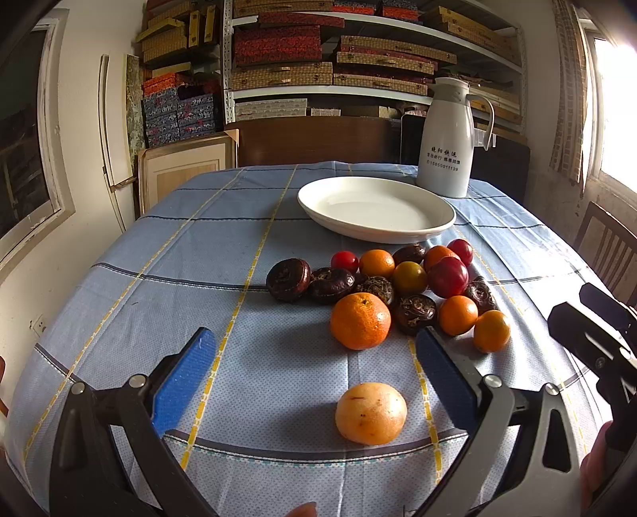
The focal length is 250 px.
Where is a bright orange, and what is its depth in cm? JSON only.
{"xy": [361, 320], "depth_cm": 16.8}
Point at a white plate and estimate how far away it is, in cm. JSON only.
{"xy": [366, 208], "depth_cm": 40.5}
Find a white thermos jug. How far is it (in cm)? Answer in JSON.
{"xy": [450, 135], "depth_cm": 43.8}
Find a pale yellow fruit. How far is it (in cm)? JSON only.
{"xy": [372, 410], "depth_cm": 11.2}
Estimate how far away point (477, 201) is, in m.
0.504
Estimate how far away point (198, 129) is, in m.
1.165
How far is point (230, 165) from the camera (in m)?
1.154
